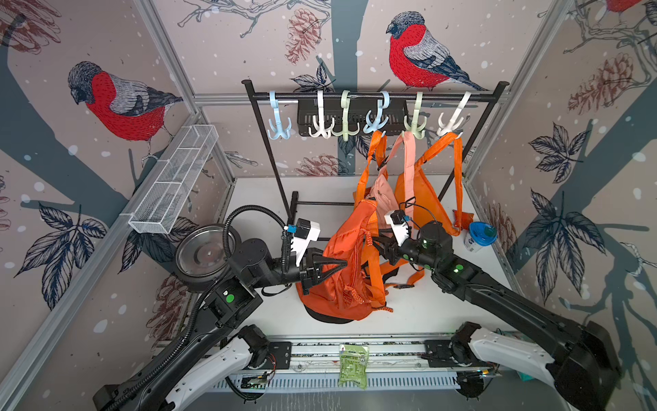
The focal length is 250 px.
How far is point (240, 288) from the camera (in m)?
0.496
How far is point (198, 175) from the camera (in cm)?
81.4
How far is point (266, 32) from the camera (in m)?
0.814
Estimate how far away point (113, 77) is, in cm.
64.7
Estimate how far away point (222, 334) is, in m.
0.457
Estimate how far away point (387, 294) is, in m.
0.862
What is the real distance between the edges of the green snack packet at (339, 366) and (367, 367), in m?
0.080
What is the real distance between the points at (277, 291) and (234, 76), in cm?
78.0
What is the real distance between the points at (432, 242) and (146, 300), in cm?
85.7
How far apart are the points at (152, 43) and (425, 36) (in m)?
0.873
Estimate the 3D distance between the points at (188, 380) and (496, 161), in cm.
124.3
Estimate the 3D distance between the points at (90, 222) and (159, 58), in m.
0.557
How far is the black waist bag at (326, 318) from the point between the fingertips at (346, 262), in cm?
35.1
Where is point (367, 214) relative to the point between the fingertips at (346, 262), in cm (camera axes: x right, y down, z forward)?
4.6, -10.8, -1.1
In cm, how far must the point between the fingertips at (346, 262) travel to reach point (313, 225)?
12.1
